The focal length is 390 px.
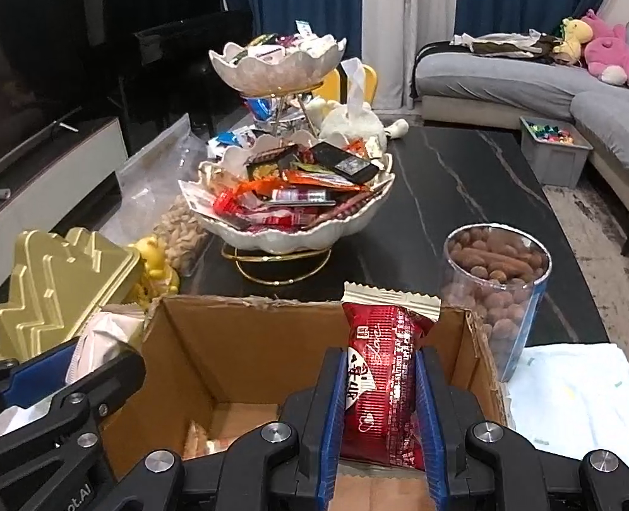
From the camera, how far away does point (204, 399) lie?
13.40 inches

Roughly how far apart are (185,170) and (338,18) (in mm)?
2045

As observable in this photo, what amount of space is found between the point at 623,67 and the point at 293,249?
209.3 cm

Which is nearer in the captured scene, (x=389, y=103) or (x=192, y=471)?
(x=192, y=471)

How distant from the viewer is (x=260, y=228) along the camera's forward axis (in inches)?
18.17

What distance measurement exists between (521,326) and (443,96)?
1.599 m

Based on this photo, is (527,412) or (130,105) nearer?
(527,412)

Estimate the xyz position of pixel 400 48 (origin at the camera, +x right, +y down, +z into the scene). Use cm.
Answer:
(48.7, -128.2, 212.8)

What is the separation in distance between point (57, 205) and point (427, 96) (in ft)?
5.378

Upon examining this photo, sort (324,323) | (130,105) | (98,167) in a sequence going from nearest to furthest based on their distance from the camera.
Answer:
(324,323)
(98,167)
(130,105)

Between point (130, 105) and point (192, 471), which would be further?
point (130, 105)

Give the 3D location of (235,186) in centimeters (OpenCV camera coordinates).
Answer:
(-10.2, -8.6, 48.6)

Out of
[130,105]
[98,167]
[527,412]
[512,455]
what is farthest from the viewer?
[130,105]

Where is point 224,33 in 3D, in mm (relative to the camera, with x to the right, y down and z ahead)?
(-575, -1276, 1978)

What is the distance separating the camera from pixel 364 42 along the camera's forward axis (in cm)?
215.5

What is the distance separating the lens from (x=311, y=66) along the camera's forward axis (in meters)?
0.457

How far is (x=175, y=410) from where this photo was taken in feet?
0.939

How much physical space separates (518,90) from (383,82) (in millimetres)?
1011

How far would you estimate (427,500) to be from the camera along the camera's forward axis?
0.867ft

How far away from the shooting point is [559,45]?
1654 millimetres

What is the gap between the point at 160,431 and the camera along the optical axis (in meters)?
0.259

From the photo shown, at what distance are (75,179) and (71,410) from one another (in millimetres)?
1495

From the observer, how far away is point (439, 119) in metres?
1.684
